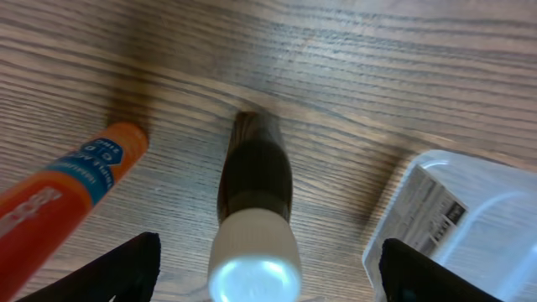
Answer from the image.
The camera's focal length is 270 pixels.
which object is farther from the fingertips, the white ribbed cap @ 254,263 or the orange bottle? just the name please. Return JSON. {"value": "orange bottle"}
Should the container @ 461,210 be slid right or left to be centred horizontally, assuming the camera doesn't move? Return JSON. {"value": "left"}
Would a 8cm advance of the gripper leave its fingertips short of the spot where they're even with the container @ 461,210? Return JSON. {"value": false}
